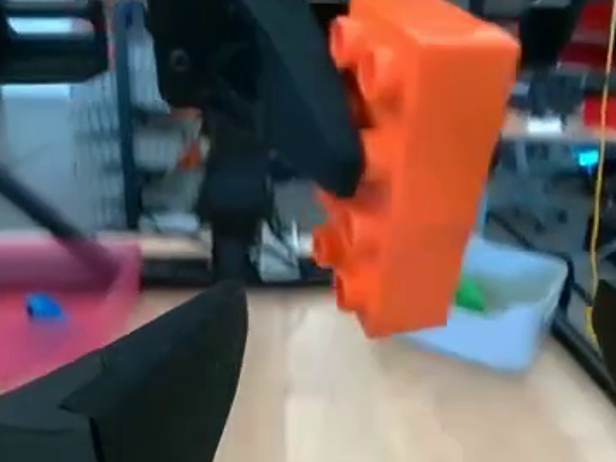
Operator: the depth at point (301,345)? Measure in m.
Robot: 0.585m, roughly.
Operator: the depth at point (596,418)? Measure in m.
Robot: 0.474m, roughly.
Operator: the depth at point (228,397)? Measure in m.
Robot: 0.099m, roughly.
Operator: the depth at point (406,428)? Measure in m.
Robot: 0.465m, roughly.
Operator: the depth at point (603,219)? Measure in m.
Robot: 3.124m, roughly.
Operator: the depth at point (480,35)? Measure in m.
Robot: 0.090m, roughly.
